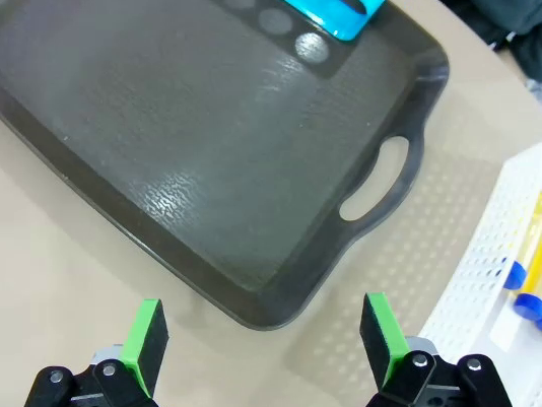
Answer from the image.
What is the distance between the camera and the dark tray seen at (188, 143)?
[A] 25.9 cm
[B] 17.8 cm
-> A
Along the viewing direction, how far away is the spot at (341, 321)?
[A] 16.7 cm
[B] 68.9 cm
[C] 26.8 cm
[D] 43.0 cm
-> C
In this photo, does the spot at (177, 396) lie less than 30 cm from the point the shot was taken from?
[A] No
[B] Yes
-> B
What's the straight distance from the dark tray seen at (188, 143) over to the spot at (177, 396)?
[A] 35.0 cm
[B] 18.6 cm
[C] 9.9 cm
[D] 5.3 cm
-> B
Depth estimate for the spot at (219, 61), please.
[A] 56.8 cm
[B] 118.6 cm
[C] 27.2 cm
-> C
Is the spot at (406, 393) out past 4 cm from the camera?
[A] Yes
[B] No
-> A
